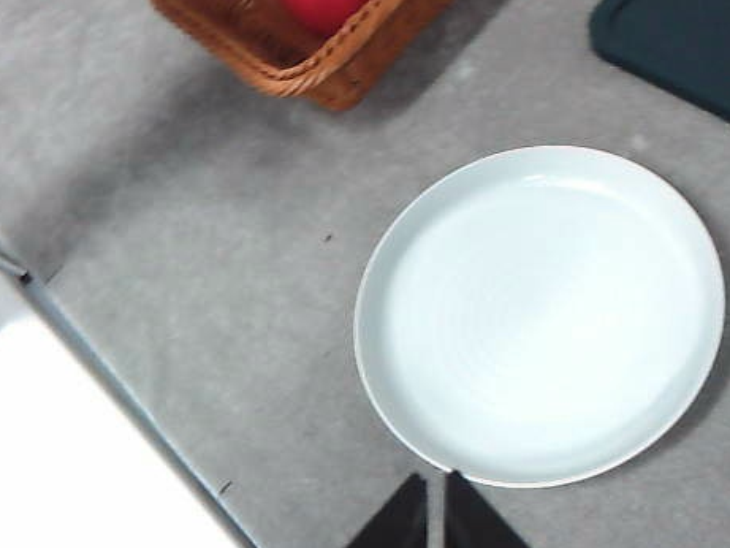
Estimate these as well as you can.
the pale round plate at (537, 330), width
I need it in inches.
7.3 inches
